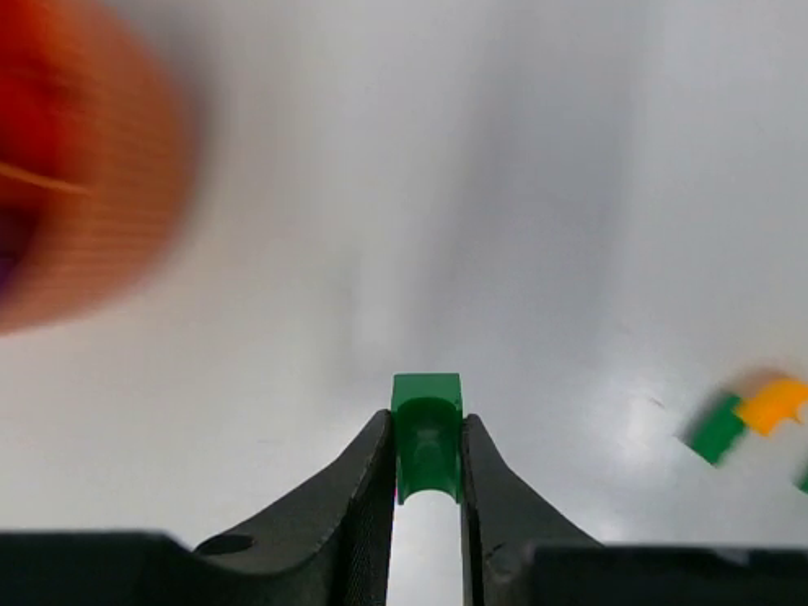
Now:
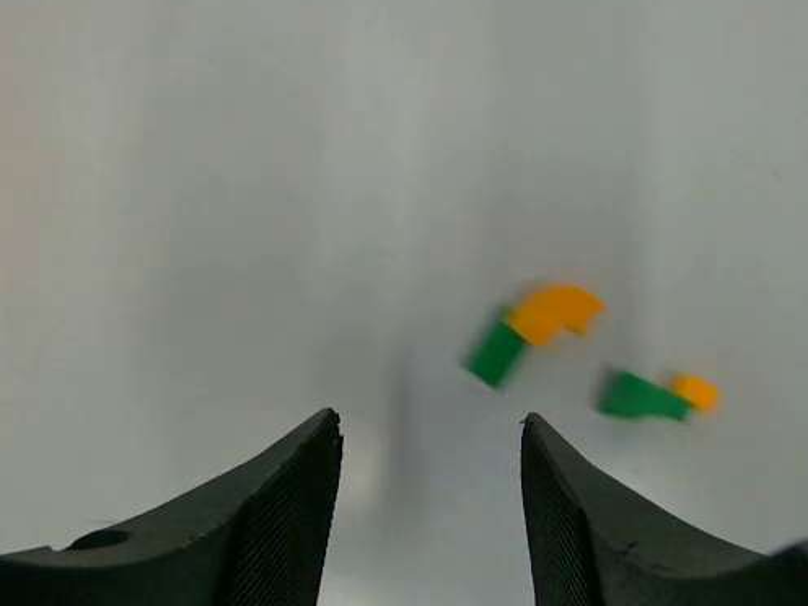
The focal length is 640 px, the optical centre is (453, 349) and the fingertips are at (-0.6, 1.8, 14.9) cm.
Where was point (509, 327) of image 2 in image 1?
[734, 415]
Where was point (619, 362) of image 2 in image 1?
out of view
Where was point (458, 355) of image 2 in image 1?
[680, 430]
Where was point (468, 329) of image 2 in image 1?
[693, 409]
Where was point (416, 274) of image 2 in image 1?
[650, 353]
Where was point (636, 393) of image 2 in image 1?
out of view
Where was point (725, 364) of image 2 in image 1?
out of view
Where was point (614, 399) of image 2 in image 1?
out of view
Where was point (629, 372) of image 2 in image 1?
out of view
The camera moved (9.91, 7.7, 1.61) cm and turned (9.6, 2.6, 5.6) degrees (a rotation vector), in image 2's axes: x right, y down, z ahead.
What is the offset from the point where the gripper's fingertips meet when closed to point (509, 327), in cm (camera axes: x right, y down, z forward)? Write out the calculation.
Same point in image 1: (734, 415)
Lens distortion: small
Corrected for the turn = (734, 415) rotated by (-9.6, -2.6, -5.6) degrees = (718, 497)
Parallax in x = 718 - 509 = 209 px
Pixels from centre = 718 - 453 = 265 px
Depth = (focal length × move right - pixels from centre × move ahead) / parallax = (640 × 9.91 - 265 × 1.61) / 209 = (6342.4 - 426.65) / 209 = 5915.75 / 209 = 28.3 cm
Right of the camera = (x - centre x) × depth / focal length = (509 - 453) × 28.3 / 640 = 2.5 cm
Down from the camera = (y - centre y) × depth / focal length = (327 - 349) × 28.3 / 640 = -1.0 cm
Offset = (right, down, depth) - fingertips = (2.5, -1.0, 28.3) - (-0.6, 1.8, 14.9) = (3.1, -2.8, 13.4) cm
Is that point where the fingertips would close? no
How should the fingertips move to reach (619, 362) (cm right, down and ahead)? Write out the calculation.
Same point in image 1: out of view, so can't triangulate
Estimated depth ≈ 28.4 cm
Right of the camera = (x - centre x) × depth / focal length = (619 - 453) × 28.4 / 640 = 7.4 cm
Down from the camera = (y - centre y) × depth / focal length = (362 - 349) × 28.4 / 640 = 0.6 cm
Offset = (right, down, depth) - fingertips = (7.4, 0.6, 28.4) - (-0.6, 1.8, 14.9) = (8.0, -1.2, 13.5) cm
Is that point where the fingertips would close? no
